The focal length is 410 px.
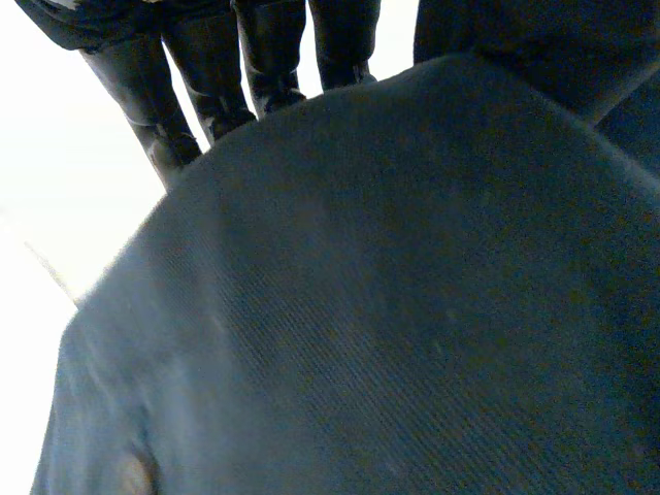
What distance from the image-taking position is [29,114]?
0.45 m

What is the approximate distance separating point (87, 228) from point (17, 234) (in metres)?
0.08

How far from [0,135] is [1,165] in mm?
33

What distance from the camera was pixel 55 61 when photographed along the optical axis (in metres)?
0.45

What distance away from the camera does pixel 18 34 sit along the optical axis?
0.44 meters

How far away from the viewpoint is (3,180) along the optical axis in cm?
45.3

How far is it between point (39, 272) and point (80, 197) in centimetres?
10.3

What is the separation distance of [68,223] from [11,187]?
6.9 centimetres

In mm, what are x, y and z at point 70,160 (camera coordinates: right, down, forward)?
(-299, -104, 461)

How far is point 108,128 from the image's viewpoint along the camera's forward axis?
0.46 meters

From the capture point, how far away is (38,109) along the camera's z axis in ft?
1.48

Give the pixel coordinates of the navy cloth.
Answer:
[413, 309]

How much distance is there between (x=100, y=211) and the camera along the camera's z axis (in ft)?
1.56

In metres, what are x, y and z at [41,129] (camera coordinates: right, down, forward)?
(-0.327, -0.137, 0.453)

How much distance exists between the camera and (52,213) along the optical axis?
47.0cm
